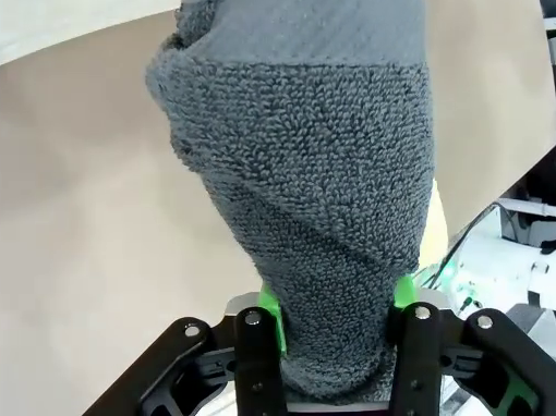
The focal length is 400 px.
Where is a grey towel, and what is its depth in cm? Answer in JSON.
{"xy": [290, 78], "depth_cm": 7.9}
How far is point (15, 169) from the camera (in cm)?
20.3
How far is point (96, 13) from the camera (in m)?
0.195
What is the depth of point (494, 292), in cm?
68.8
